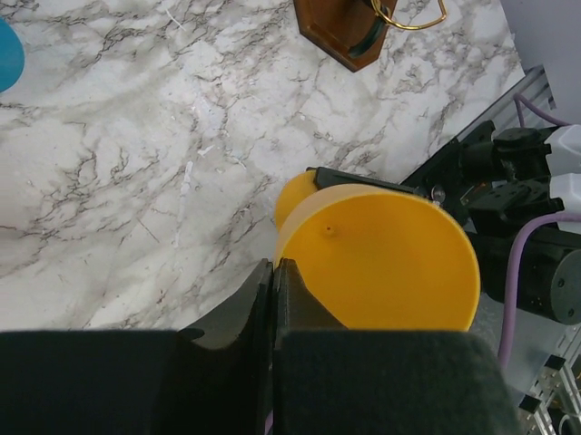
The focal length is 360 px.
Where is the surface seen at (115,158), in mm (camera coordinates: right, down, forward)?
(-167, -60, 331)

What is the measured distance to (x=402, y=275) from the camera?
177mm

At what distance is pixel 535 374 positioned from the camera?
0.687 meters

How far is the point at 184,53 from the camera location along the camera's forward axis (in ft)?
1.184

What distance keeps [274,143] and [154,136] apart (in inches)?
5.16

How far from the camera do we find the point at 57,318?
311 millimetres

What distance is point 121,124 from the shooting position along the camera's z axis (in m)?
0.334

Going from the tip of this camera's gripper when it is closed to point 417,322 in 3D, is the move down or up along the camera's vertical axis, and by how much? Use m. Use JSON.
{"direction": "down", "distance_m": 0.028}

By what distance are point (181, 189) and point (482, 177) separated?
44.0cm

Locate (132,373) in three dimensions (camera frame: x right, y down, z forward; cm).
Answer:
(-1.4, 1.3, 3.1)

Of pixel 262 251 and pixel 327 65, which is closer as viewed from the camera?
pixel 262 251

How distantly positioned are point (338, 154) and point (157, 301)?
0.899 ft

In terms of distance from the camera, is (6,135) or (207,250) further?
(207,250)

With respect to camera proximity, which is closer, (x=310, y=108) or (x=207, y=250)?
(x=207, y=250)

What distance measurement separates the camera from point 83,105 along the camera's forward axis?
318mm

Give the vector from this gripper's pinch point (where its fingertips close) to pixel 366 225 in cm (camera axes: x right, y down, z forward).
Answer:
(4.5, -1.7, 3.5)

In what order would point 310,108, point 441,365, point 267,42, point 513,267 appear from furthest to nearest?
point 310,108
point 267,42
point 513,267
point 441,365

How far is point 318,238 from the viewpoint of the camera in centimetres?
19.1

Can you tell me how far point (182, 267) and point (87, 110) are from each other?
0.171 meters

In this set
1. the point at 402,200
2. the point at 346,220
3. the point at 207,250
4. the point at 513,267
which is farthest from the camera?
the point at 207,250

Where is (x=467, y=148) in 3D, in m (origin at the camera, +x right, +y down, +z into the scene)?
(0.272, -0.116, 0.552)

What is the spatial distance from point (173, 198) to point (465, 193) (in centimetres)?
44.7

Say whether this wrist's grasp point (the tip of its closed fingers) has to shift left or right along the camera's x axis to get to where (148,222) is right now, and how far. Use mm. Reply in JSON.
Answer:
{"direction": "left", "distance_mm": 135}

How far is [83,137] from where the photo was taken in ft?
1.045

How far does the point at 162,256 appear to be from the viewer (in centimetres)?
35.4

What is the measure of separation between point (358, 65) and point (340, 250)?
349 mm

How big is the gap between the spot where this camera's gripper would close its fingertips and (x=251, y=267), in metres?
0.256
